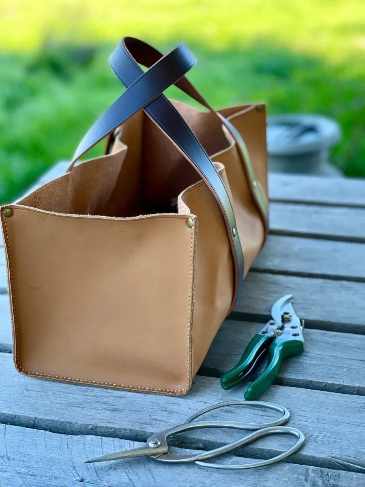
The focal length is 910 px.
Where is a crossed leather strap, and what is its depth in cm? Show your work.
Location: (172, 124)
Edge pixels: (117, 46), (241, 284)
Size in the image = sqrt((241 - 117)^2 + (284 - 46)^2) = 268 px
True size: about 25.5 cm
Distance from the camera = focal length * true size / size in the image = 910 * 25.5 / 268 = 86.6 cm
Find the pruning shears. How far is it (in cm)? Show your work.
Location: (271, 345)
Edge pixels: (230, 388), (291, 295)
Size in the image = sqrt((291 - 230)^2 + (388 - 295)^2) = 111 px
True size: about 10.9 cm
Distance from the camera = focal length * true size / size in the image = 910 * 10.9 / 111 = 89.4 cm
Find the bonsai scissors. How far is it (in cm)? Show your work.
Location: (258, 431)
Edge pixels: (85, 462), (297, 429)
Size in the image = sqrt((297 - 85)^2 + (462 - 429)^2) = 215 px
True size: about 18.4 cm
Distance from the camera = focal length * true size / size in the image = 910 * 18.4 / 215 = 77.9 cm
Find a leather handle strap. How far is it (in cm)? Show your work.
Location: (185, 146)
Edge pixels: (122, 39), (241, 287)
Size in the image = sqrt((241 - 122)^2 + (287 - 39)^2) = 275 px
True size: about 26.5 cm
Distance from the camera = focal length * true size / size in the image = 910 * 26.5 / 275 = 87.7 cm
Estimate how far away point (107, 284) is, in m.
0.84
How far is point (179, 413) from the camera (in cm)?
82.7
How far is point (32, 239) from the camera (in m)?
0.84
